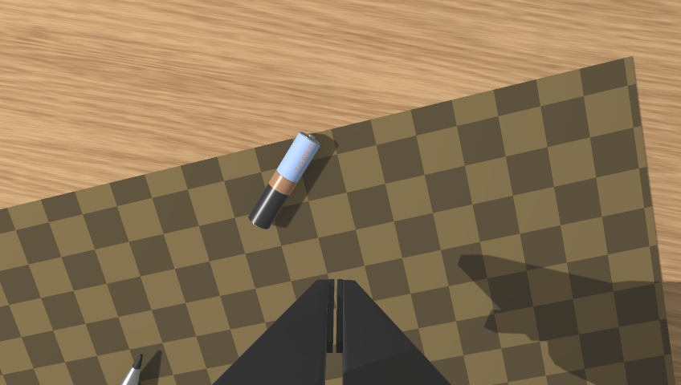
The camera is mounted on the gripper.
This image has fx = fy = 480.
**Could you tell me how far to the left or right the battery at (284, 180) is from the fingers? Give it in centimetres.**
2 cm left

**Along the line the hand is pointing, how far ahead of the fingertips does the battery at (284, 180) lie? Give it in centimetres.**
Approximately 5 cm

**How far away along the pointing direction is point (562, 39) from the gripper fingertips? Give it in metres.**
Approximately 0.07 m

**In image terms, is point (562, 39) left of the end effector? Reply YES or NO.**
NO

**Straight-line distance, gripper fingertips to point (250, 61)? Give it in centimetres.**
Approximately 10 cm

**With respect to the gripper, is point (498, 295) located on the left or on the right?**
Right

